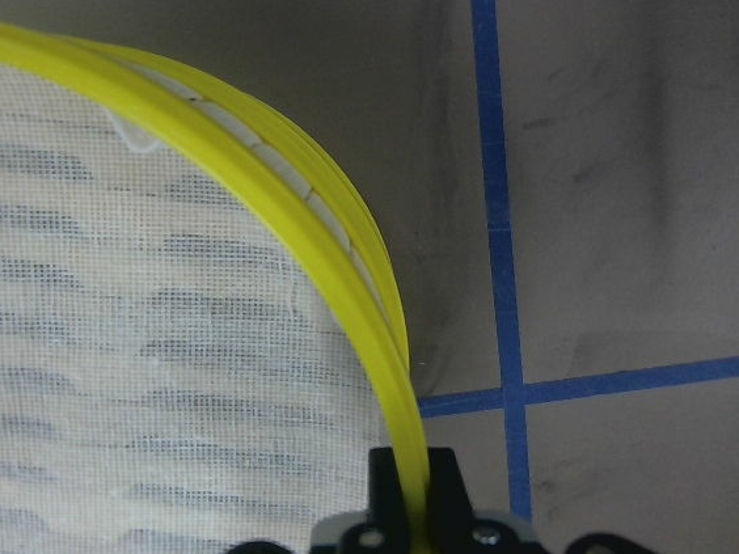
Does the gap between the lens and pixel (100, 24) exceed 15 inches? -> no
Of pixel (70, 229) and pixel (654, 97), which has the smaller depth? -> pixel (70, 229)
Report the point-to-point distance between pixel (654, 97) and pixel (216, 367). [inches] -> 8.2
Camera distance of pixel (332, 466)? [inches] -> 6.8
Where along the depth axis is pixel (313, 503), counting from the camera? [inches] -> 6.9
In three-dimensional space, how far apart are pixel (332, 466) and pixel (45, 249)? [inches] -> 3.9
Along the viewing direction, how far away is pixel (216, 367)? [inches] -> 6.8
